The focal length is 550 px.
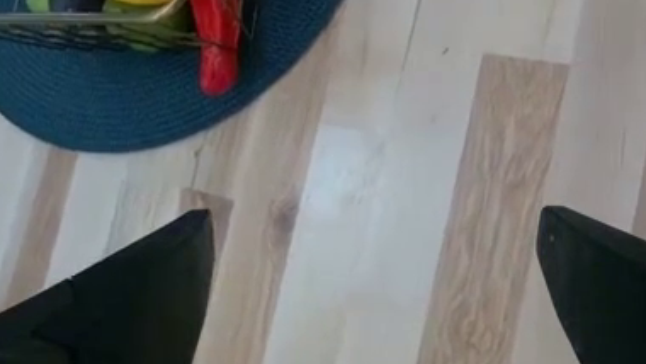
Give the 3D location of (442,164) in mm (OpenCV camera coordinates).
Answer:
(68, -10, 314)

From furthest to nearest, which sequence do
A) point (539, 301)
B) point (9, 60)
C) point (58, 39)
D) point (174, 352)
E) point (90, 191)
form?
point (9, 60) → point (90, 191) → point (58, 39) → point (539, 301) → point (174, 352)

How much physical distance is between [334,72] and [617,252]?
0.271 metres

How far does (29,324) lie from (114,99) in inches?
13.92

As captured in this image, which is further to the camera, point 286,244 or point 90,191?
point 90,191

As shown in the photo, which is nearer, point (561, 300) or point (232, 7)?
point (561, 300)

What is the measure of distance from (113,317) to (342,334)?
0.269 m

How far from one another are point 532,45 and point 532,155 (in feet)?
0.204

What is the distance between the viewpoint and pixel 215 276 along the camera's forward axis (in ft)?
1.164

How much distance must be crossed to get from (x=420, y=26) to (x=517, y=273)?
15.1cm

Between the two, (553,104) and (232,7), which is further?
(232,7)

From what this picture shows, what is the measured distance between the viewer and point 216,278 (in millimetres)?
354

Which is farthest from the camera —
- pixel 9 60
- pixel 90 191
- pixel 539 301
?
pixel 9 60

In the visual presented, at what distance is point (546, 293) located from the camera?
0.291 metres

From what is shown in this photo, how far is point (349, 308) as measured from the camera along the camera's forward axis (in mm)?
325

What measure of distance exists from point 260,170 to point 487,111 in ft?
0.467

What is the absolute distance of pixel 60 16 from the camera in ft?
0.904

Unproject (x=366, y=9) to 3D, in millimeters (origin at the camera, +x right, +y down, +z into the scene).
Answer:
(27, -108, 336)

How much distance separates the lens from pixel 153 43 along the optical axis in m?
0.334

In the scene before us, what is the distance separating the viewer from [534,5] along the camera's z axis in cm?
30.3

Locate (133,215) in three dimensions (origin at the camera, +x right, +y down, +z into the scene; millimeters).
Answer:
(-130, 22, 379)

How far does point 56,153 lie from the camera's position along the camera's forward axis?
405 millimetres

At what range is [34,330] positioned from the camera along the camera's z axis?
2.45 inches
